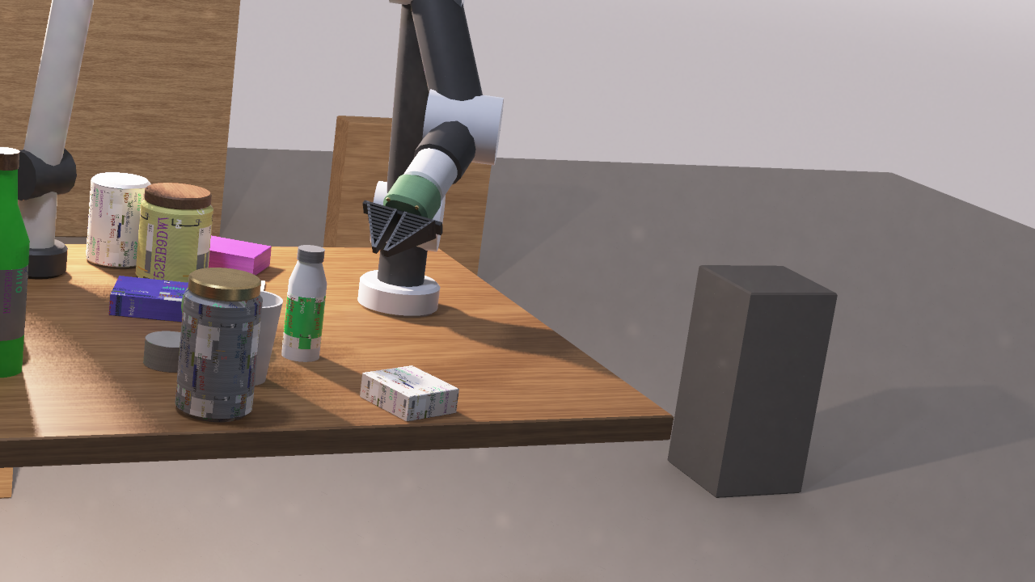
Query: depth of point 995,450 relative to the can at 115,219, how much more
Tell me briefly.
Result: Point 995,450 is 2.20 m farther back.
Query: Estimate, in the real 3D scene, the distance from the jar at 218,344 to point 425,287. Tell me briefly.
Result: My estimate is 0.52 m.
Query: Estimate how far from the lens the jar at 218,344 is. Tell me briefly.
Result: 1.74 m.
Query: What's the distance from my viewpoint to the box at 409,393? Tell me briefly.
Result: The depth is 1.85 m.
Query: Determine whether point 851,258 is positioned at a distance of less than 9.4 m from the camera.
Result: yes
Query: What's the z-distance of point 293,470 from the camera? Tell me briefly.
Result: It's roughly 3.69 m from the lens.
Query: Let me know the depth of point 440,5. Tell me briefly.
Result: Looks like 2.01 m.
